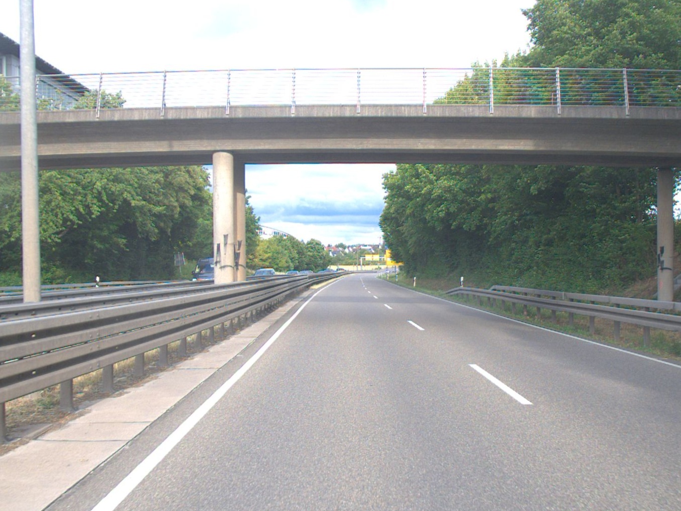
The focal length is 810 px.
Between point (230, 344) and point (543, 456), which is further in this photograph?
point (230, 344)

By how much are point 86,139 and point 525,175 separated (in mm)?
21313

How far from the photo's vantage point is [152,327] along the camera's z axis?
36.2 feet

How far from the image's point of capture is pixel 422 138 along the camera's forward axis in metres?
23.3

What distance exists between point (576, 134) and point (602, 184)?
12116mm

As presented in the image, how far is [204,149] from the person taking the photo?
2390 centimetres

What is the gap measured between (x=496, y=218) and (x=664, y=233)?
63.4ft

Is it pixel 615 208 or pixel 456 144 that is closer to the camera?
pixel 456 144

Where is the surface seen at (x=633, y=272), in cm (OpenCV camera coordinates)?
(1159, 63, 3175)

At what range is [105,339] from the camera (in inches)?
361

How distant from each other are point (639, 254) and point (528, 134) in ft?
36.0

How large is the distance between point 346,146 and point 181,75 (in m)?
4.98

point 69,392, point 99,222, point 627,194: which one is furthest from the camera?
point 99,222

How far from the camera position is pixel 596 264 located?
35164 mm

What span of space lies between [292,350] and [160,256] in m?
56.8

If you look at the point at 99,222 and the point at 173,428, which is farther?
the point at 99,222

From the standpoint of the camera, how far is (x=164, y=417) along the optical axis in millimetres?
8428

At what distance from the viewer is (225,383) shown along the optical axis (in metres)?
10.8

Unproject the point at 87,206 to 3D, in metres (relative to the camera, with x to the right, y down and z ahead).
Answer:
(-15.60, -2.89, 50.83)

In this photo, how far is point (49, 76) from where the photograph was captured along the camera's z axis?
2325 centimetres

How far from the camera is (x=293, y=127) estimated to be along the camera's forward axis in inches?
904

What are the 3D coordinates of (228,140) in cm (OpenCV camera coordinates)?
(-324, -318, 2376)

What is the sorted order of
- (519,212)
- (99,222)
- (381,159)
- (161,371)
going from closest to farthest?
1. (161,371)
2. (381,159)
3. (519,212)
4. (99,222)
